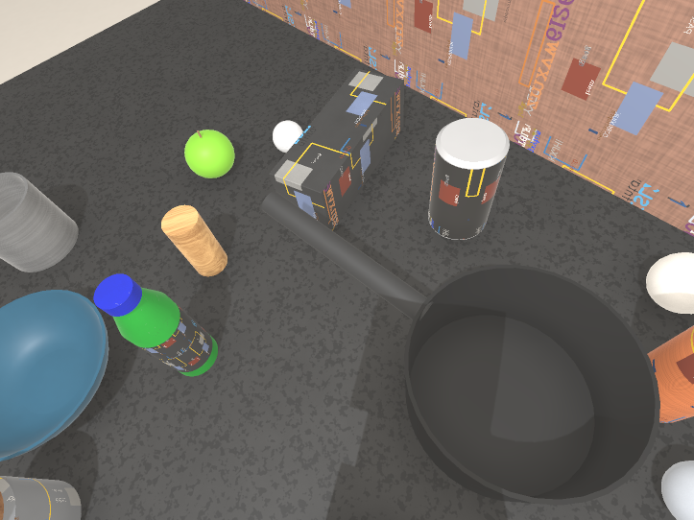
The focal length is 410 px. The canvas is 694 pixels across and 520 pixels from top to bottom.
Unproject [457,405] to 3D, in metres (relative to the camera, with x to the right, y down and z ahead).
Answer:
(0.100, 0.132, 0.370)

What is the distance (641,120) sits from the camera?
481 mm

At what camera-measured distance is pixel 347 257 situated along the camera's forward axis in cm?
34.3

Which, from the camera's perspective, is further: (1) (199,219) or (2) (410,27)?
(2) (410,27)

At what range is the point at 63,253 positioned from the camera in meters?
0.512

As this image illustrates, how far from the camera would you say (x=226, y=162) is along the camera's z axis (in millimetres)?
529

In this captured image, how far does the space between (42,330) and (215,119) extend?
1.218 feet

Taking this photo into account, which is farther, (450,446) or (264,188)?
(264,188)

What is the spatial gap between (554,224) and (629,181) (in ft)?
0.562

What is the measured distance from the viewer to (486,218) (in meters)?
0.446

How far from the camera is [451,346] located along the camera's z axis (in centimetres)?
39.9

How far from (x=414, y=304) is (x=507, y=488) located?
0.169m

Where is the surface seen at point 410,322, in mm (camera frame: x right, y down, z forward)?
(65, 65, 420)

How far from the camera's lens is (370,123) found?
0.472m

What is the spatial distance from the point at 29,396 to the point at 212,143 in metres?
0.346

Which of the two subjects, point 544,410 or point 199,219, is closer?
point 544,410

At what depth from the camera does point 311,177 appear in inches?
17.22
